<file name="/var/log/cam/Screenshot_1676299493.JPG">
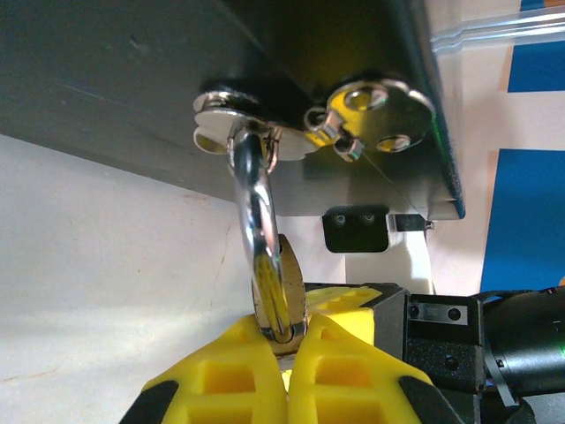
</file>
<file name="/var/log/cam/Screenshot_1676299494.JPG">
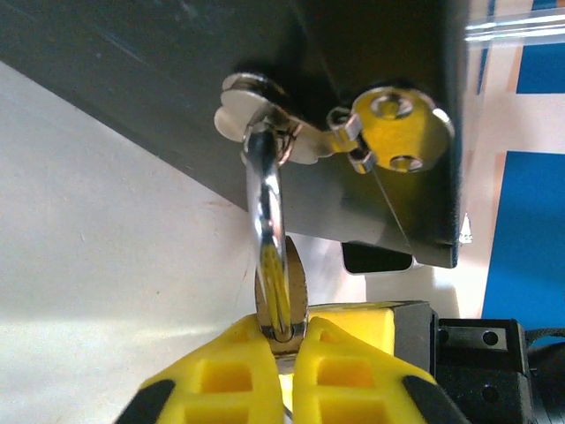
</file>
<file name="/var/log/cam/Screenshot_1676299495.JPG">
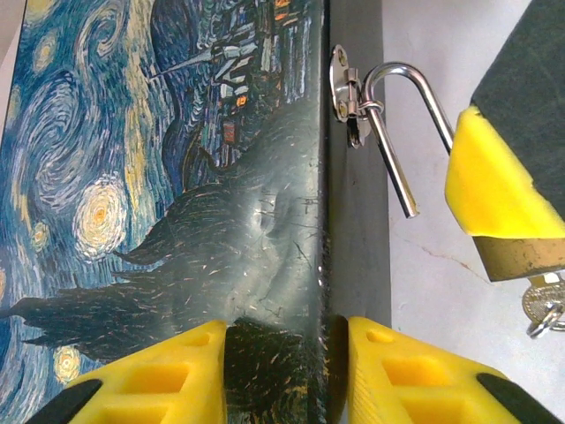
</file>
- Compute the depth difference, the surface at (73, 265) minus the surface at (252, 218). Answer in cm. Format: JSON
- {"answer_cm": 3.5}
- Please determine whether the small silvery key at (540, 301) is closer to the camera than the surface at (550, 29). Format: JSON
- {"answer": false}
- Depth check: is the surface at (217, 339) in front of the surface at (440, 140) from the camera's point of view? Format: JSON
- {"answer": true}
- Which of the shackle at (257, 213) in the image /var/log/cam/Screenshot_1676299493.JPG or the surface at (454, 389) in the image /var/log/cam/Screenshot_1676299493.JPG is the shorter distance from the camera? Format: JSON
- {"answer": "shackle at (257, 213) in the image /var/log/cam/Screenshot_1676299493.JPG"}
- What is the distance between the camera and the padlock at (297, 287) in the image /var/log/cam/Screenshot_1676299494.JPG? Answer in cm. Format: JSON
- {"answer_cm": 8.7}
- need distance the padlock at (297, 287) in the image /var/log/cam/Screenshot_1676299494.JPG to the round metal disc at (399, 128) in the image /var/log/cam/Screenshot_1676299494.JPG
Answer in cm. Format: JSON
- {"answer_cm": 4.9}
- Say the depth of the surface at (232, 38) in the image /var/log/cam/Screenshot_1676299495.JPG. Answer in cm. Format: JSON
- {"answer_cm": 11.0}
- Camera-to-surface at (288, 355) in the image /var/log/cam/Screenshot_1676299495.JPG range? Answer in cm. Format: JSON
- {"answer_cm": 8.2}
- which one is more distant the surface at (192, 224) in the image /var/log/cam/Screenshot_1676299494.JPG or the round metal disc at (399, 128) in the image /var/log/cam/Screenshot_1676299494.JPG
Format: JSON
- {"answer": "surface at (192, 224) in the image /var/log/cam/Screenshot_1676299494.JPG"}
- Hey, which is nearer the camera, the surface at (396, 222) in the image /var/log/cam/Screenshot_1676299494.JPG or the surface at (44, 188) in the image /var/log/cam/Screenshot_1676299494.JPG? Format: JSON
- {"answer": "surface at (44, 188) in the image /var/log/cam/Screenshot_1676299494.JPG"}
